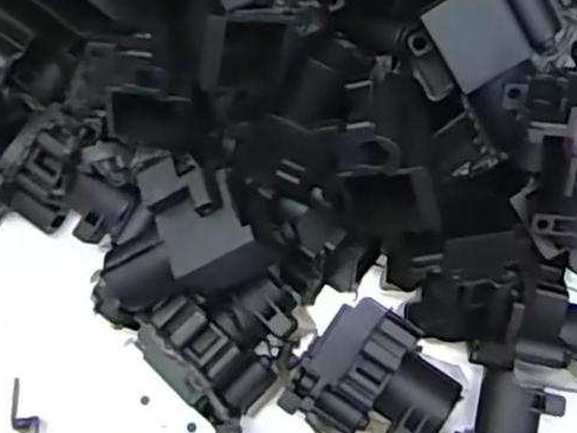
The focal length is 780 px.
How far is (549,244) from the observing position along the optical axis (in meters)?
0.341

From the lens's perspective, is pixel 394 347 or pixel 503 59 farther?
pixel 394 347

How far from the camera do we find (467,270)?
0.341 metres

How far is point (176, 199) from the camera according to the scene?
1.074ft

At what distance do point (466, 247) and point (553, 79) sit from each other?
0.081 metres

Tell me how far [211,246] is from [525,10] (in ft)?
0.533

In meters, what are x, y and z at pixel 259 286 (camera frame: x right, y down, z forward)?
(-0.013, 0.034, 0.379)

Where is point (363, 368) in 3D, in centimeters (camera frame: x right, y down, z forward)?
(3.5, 6.9, 35.8)

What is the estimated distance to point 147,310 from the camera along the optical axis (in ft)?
1.187

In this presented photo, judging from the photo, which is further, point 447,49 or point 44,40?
point 44,40

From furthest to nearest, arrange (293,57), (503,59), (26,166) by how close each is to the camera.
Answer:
1. (26,166)
2. (293,57)
3. (503,59)

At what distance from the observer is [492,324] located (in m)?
0.347

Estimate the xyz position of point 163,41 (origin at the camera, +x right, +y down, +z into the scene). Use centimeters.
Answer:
(-5.2, -7.4, 33.4)

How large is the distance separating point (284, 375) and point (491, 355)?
104 millimetres

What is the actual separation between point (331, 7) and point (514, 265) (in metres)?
0.147

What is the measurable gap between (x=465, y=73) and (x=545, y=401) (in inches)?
6.23

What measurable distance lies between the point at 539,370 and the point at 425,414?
57 millimetres

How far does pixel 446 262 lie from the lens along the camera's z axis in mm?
338

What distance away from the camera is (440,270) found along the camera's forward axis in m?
0.338

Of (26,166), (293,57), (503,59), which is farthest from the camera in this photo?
(26,166)

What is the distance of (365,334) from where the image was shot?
35.5 cm

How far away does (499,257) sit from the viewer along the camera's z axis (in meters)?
0.342

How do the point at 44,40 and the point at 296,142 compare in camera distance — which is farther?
the point at 44,40
